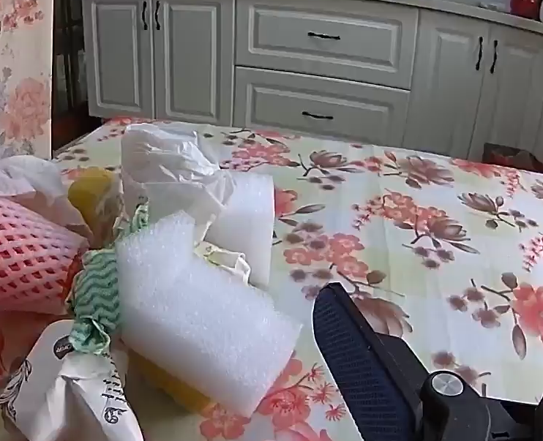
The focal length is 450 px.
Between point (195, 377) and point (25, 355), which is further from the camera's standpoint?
point (25, 355)

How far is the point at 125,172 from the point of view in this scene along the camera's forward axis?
0.909 feet

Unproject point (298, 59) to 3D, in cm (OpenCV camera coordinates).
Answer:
(13.0, -63.4, 173.8)

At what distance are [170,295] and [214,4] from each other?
1754 mm

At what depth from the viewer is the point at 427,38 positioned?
157.6 cm

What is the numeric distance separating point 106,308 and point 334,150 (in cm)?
41.6

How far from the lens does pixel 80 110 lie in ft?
7.220

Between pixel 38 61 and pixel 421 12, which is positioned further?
pixel 421 12

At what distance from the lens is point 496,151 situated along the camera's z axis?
1611 millimetres

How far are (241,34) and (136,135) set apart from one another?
1.624m

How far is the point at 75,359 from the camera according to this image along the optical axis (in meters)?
0.194

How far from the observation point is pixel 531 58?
1492mm

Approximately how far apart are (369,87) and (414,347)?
1.581 m

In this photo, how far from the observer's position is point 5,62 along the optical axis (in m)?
0.635

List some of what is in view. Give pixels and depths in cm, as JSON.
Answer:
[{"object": "crumpled paper cup", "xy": [77, 412], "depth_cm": 18.5}, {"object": "green-patterned wrapper", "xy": [96, 298], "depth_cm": 21.6}, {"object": "white foam block", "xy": [197, 314], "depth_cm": 21.1}]

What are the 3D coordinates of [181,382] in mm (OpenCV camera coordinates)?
(-43, 84, 219)

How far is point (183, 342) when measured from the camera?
0.203 metres

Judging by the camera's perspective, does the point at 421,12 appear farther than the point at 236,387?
Yes
